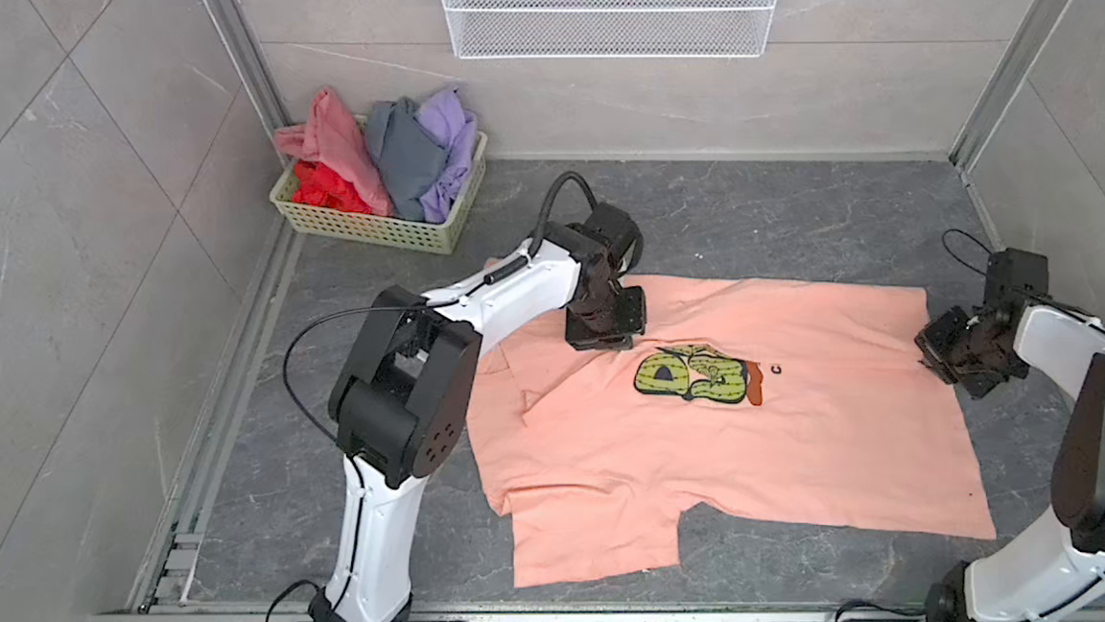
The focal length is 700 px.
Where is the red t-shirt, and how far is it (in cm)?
(313, 184), 101.1 cm
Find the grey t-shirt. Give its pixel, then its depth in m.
(407, 158), 1.090 m
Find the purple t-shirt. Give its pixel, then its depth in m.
(443, 118), 1.081 m
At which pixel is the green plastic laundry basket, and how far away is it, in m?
(438, 236), 1.052 m
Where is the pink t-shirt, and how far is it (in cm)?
(333, 139), 107.3 cm
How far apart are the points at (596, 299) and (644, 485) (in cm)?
26.7
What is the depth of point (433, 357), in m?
0.53
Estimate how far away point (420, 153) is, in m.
1.06
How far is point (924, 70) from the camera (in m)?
1.12
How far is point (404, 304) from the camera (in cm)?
55.4
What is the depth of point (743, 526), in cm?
84.1
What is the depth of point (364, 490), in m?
0.57
